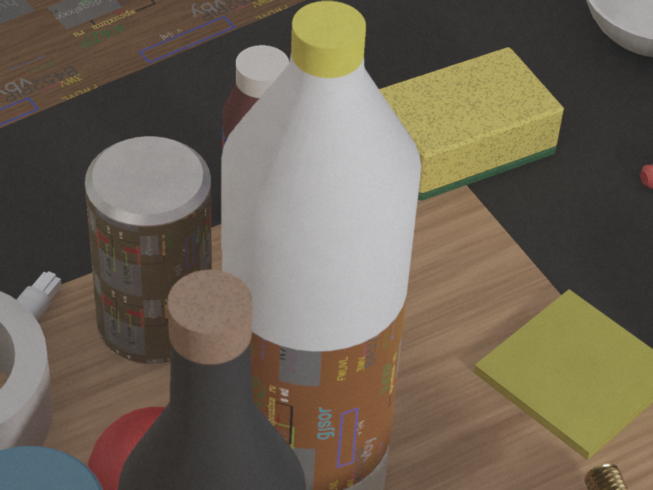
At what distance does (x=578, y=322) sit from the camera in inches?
39.43

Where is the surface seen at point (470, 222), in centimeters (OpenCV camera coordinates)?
(8.9, -1.4, 106.2)

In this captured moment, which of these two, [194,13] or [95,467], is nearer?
[95,467]

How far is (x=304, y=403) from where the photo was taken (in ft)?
2.68

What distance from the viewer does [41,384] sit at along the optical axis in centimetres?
90.7

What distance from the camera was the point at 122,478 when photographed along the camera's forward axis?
69.4 centimetres

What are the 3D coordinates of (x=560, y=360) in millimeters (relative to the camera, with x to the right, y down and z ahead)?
(133, 66, 982)

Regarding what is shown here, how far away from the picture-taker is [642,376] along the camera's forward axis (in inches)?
38.45

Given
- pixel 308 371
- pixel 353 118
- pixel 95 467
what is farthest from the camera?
pixel 95 467

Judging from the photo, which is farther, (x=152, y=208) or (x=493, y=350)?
(x=493, y=350)

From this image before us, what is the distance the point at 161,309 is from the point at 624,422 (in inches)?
10.32

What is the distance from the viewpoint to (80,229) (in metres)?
1.04

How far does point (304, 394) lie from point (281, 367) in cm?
2.1

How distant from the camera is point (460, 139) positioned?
1054 millimetres

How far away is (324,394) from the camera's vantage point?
0.81 meters

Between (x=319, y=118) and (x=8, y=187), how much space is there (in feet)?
1.32

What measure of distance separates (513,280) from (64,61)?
163.7 centimetres

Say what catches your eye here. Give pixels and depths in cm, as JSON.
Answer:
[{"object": "sponge", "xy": [476, 120], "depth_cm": 106.6}, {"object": "tile", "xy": [573, 373], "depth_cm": 97.6}]
